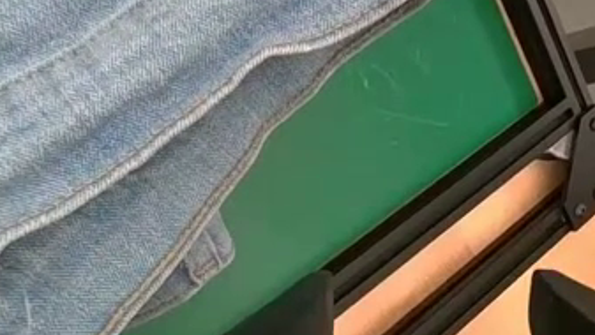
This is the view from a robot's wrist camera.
Seen from the camera, of the point at (x=553, y=212) and the point at (x=281, y=201) the further one is the point at (x=553, y=212).
As for the point at (x=293, y=302) and the point at (x=535, y=171), the farther away is the point at (x=535, y=171).
Between the point at (x=572, y=260) and the point at (x=221, y=298), the one that comes first in depth is the point at (x=221, y=298).
The vector from the point at (x=572, y=260) to the point at (x=553, y=212) has a length of 4.2 centimetres.
Relative to the camera, the point at (x=527, y=157) sits at a depth of 35.8 centimetres.
